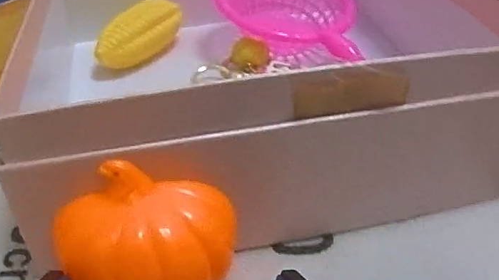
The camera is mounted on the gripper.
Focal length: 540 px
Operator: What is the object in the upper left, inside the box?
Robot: It is a yellow toy ear of corn.
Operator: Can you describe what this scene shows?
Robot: A pale box holds a yellow corn toy, a pink strainer-like toy and some small shiny items. An orange toy pumpkin sits in front of the box on a white surface with dark lettering.
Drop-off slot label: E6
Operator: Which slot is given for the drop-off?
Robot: Slot E6.
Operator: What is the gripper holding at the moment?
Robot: Nothing that can be seen.
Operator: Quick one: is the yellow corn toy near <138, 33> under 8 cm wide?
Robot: yep
